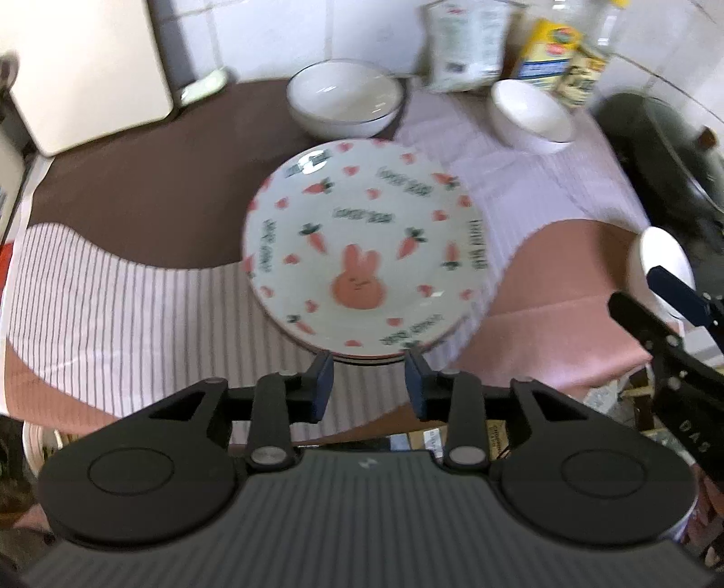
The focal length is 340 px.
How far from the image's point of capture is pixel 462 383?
93 millimetres

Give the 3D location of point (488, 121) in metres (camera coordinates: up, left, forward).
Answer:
(0.218, -0.162, 0.395)

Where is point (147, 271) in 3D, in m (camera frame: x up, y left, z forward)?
(0.012, 0.223, 0.286)

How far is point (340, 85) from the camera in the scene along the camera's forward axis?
34.1 cm

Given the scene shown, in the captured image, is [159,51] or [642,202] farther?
[642,202]

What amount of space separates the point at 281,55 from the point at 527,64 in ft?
1.071

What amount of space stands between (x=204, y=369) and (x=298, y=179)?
0.187m

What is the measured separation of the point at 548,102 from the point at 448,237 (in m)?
0.283

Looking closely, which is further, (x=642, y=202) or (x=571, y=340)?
(x=642, y=202)

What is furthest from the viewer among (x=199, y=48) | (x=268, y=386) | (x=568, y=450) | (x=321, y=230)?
(x=199, y=48)

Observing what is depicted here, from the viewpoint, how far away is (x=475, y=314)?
30.6 centimetres

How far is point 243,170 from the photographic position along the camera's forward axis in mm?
332

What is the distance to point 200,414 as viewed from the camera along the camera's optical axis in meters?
0.071

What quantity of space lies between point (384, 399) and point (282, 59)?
434 mm

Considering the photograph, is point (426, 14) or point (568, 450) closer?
point (568, 450)

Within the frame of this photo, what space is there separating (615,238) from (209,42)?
598mm

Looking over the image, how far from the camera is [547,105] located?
0.361 m

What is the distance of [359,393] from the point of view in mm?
272

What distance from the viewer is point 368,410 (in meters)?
0.268

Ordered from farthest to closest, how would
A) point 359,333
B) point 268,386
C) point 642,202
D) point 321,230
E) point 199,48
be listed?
1. point 642,202
2. point 199,48
3. point 321,230
4. point 359,333
5. point 268,386

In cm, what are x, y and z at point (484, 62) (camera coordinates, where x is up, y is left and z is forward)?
(29.4, -15.5, 35.8)

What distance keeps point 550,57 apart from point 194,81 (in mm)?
487

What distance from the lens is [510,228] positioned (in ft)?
1.121
